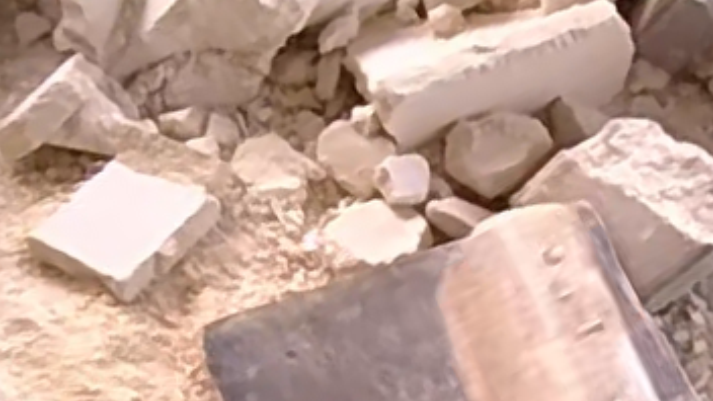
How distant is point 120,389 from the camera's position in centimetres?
60.3

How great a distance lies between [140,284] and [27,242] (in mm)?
77

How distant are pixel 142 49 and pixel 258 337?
24.5 centimetres

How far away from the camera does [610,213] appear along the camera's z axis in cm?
67.9

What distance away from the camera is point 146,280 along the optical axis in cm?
65.4

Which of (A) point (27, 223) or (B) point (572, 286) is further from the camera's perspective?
(A) point (27, 223)

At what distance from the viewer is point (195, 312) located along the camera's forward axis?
2.184 ft

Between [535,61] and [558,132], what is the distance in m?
0.070

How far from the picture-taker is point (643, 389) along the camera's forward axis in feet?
1.657

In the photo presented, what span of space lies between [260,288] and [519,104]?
211mm

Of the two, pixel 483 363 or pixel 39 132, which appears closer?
pixel 483 363

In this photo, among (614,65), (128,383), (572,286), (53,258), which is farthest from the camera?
(614,65)

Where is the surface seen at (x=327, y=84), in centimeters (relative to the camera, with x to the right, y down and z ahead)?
(-2.1, -8.1, 79.8)

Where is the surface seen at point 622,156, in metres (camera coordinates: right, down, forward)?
(0.160, -0.026, 0.694)

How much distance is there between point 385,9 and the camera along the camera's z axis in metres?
0.816

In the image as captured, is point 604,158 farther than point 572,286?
Yes

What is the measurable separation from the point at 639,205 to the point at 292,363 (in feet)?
0.730

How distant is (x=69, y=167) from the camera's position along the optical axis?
0.748m

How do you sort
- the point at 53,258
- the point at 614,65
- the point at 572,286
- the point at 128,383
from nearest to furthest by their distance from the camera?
the point at 572,286
the point at 128,383
the point at 53,258
the point at 614,65

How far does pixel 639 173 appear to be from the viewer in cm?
68.6

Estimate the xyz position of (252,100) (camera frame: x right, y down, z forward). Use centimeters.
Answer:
(-7.3, -7.0, 79.4)

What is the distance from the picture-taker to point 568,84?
757 millimetres

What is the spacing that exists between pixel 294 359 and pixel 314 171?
0.154 metres
